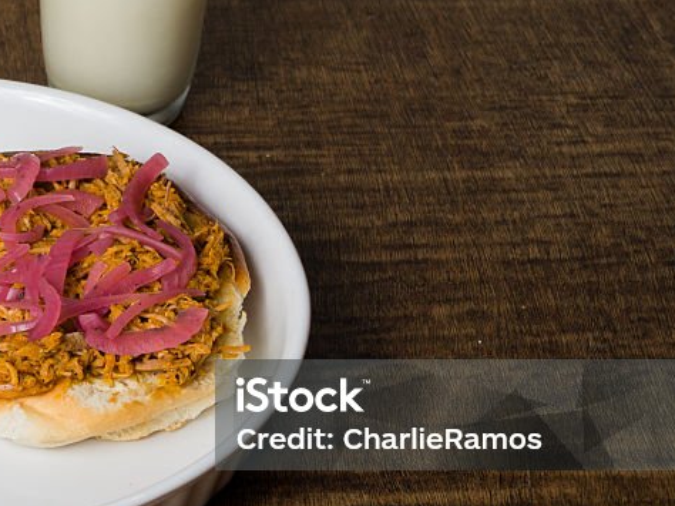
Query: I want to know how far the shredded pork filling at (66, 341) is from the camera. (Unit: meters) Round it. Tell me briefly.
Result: That's 0.64 m.
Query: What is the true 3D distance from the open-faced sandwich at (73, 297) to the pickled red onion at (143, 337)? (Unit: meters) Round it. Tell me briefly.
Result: ~0.03 m
